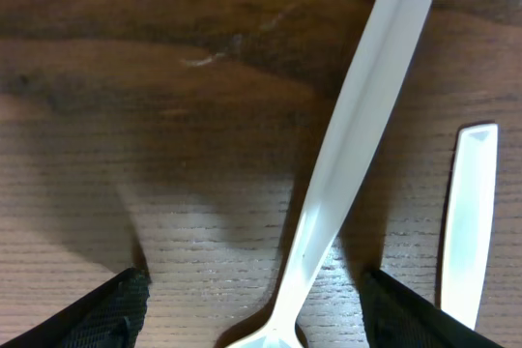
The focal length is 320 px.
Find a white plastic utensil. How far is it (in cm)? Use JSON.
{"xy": [472, 191], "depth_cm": 7.9}
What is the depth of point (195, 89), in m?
0.069
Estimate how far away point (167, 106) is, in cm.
7.1
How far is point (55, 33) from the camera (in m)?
0.064
